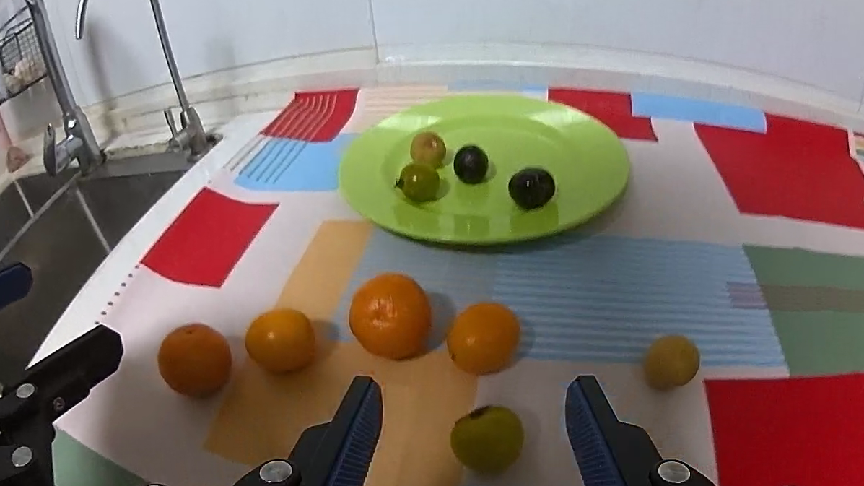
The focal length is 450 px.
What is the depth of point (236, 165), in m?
0.356
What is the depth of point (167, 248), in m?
0.277
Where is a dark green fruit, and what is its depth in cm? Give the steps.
Pixel: (529, 185)
Edges: (514, 201), (549, 173)
Apparent size = √((549 − 514)² + (201 − 173)²) = 45 px
Physical size ≈ 2.9 cm
Distance = focal length × physical size ÷ apparent size = 450 × 2.9 ÷ 45 = 29.0 cm
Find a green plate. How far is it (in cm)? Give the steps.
Pixel: (577, 149)
Edges: (339, 170), (629, 170)
Apparent size = 629 − 339 = 290 px
Physical size ≈ 21.3 cm
Distance = focal length × physical size ÷ apparent size = 450 × 21.3 ÷ 290 = 33.1 cm
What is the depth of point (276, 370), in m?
0.200
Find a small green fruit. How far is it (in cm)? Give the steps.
Pixel: (489, 436)
Edges: (450, 440), (523, 440)
Apparent size = 523 − 450 = 73 px
Physical size ≈ 2.8 cm
Distance = focal length × physical size ÷ apparent size = 450 × 2.8 ÷ 73 = 17.3 cm
